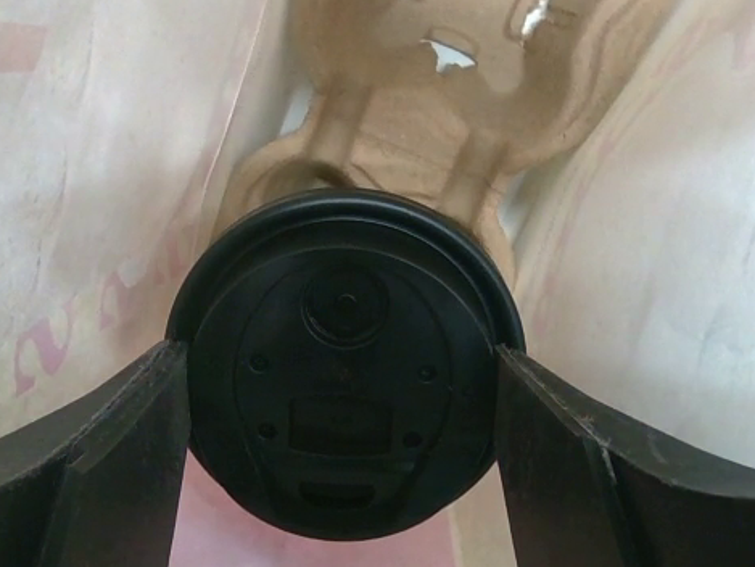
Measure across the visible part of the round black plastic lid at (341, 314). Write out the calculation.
Actual size ≈ 8.3 cm
Endpoints: (316, 192), (386, 533)
Size in pixels = √((386 - 316)² + (533 - 192)²) = 348 px
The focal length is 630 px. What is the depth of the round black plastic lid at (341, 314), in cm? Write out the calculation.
Distance from the camera = focal length × actual size / size in pixels = 630 × 8.3 / 348 = 15.0 cm
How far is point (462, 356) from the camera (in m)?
0.142
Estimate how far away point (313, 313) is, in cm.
14.1
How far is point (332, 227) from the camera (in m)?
0.140
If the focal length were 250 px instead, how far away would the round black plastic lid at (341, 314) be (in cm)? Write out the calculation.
Distance from the camera = focal length × actual size / size in pixels = 250 × 8.3 / 348 = 6.0 cm
